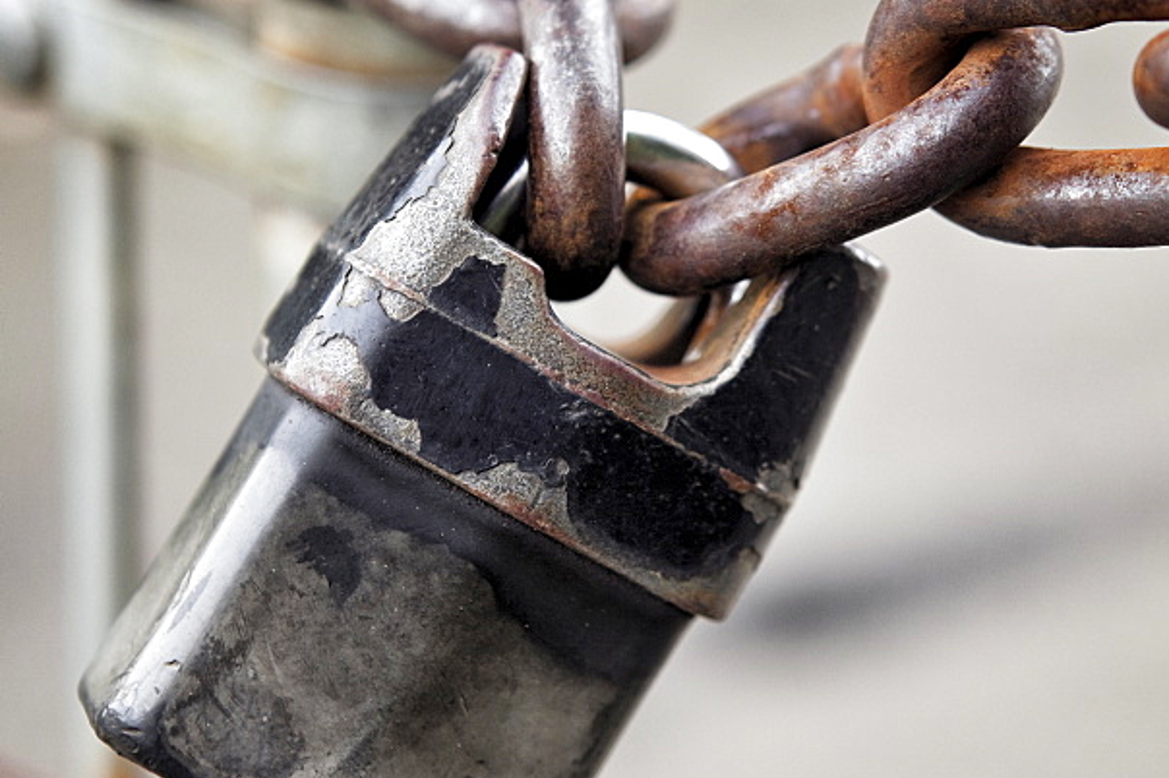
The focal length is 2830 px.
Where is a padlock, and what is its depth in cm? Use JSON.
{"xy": [461, 529], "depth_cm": 31.4}
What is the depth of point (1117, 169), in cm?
28.8
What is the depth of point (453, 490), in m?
0.31
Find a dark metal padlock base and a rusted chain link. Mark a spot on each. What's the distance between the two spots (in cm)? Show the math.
Dark metal padlock base: pixel (401, 678), depth ≈ 31.9 cm
Rusted chain link: pixel (569, 95), depth ≈ 30.2 cm
Difference in the image plane ≈ 6.7 cm
Depth difference = 31.9 - 30.2 = 1.7 cm
Distance = √(difference in the image plane² + depth difference²) = √(6.7² + 1.7²) = 6.9 cm
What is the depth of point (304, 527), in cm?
31.6
